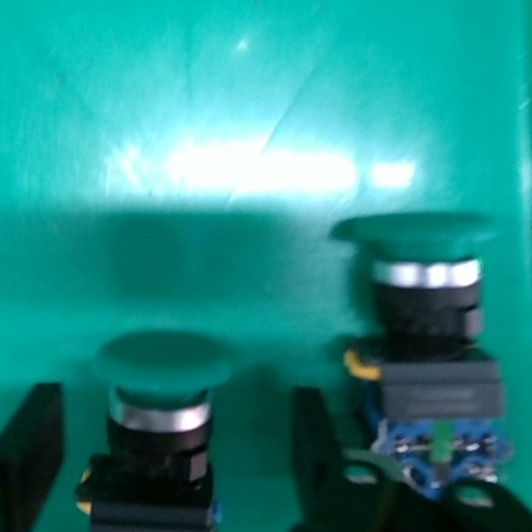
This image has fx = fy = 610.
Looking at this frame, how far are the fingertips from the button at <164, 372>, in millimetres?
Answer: 13
